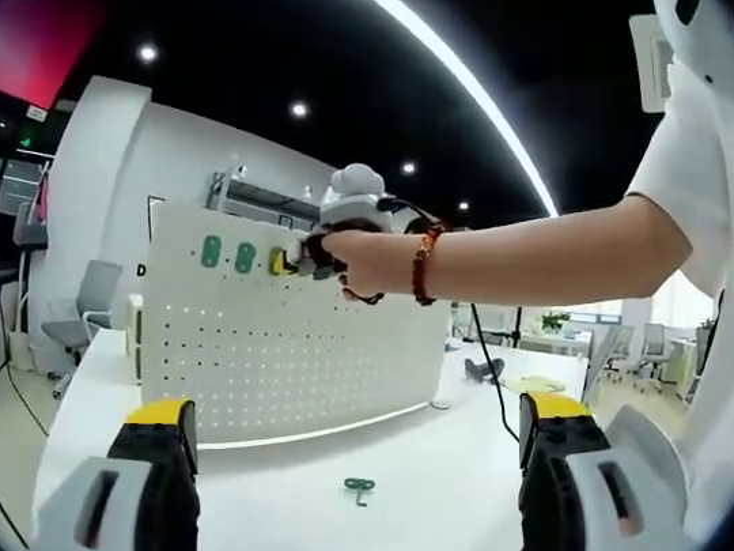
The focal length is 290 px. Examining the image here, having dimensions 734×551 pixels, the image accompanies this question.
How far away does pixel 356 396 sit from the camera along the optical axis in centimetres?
55.9

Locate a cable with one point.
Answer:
(491,366)

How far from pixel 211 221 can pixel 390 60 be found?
2.436 m

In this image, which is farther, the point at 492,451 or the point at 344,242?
the point at 492,451

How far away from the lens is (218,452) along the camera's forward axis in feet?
1.147

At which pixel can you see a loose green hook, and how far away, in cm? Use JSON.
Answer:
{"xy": [358, 489], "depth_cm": 33.4}

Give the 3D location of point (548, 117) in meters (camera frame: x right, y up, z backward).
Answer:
(1.940, 1.625, -2.239)

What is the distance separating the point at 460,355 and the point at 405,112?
2494 millimetres

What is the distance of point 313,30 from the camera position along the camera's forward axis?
1.632 metres

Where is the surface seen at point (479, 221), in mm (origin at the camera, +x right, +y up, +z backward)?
(2334, 1108, -5569)

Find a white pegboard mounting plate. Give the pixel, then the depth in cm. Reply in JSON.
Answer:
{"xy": [290, 355], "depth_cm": 45.2}

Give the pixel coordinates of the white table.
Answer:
[318, 520]

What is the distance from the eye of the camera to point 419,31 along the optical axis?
4.057 ft

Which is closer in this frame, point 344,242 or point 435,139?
point 344,242

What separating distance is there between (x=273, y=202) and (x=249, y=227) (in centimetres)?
248.1

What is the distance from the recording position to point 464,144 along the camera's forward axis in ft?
10.467

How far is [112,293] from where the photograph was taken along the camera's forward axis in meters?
1.433

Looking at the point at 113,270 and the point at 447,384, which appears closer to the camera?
the point at 447,384

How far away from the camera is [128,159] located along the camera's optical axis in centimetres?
180.9

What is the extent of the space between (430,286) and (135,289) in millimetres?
2765

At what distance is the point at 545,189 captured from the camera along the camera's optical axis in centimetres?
308.9

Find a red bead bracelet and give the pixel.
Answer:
(423, 263)
